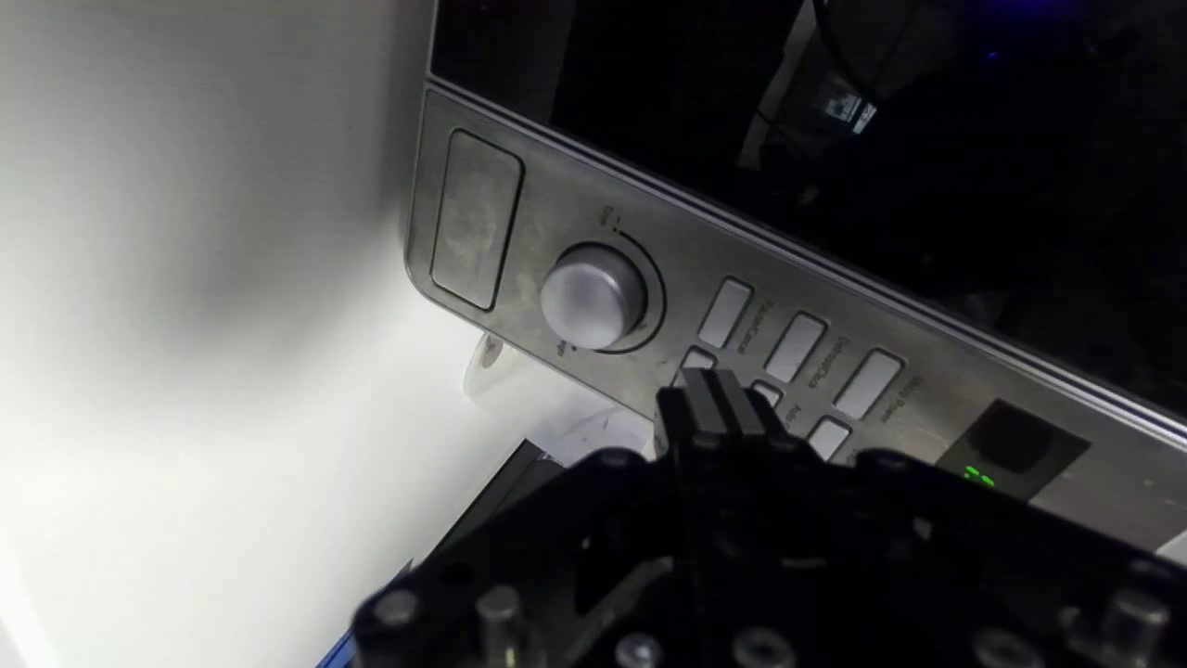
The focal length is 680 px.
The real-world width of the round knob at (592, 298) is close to 3.0 cm.
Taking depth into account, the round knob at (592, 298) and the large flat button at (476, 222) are 5.0 cm apart.
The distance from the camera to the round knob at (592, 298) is 20.7 cm.
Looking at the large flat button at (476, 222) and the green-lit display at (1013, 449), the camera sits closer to the green-lit display.
